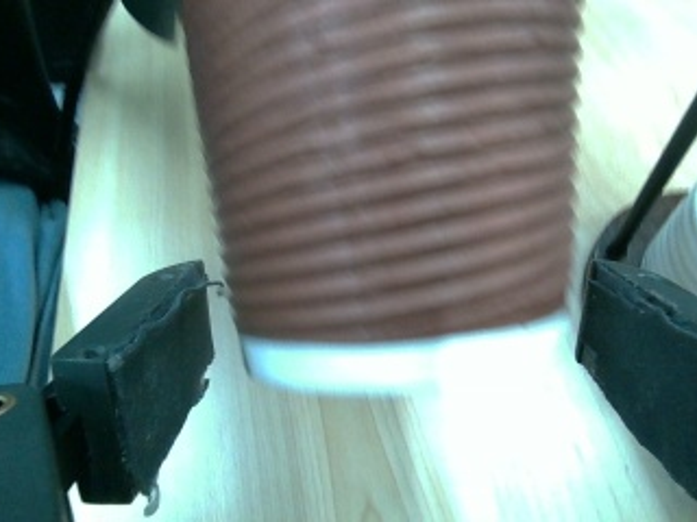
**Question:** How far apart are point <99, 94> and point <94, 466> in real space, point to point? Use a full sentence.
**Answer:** The distance separating point <99, 94> and point <94, 466> is roughly 0.320 m.

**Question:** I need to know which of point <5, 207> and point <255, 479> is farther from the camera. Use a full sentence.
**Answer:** Between point <5, 207> and point <255, 479>, the more distant from the lens is point <5, 207>.

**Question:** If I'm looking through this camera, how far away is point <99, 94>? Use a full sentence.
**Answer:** Point <99, 94> is at a depth of 0.321 m.

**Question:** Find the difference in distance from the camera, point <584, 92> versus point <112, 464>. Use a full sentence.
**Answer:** The range offset of point <584, 92> beyond point <112, 464> is 0.206 m.

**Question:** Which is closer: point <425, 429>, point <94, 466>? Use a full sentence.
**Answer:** Between point <425, 429> and point <94, 466>, the one that comes first in depth is point <94, 466>.

